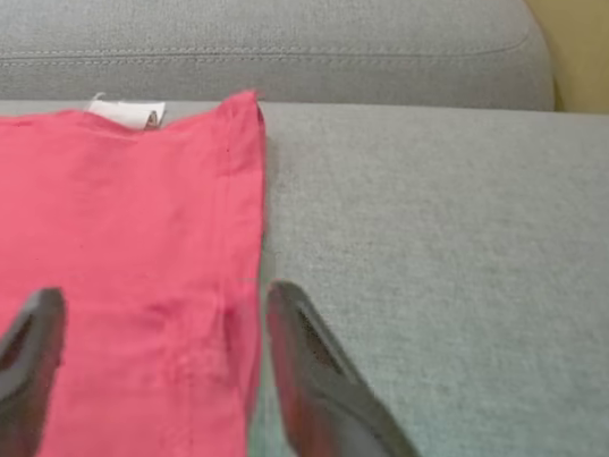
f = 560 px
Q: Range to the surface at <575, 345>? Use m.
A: 0.167m
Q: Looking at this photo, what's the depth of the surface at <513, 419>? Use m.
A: 0.146m
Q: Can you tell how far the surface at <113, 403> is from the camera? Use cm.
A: 13.0cm
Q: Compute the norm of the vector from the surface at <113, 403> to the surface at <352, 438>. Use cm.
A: 7.5cm
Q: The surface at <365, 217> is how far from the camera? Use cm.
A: 20.2cm
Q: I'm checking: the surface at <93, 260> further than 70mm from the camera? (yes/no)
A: yes
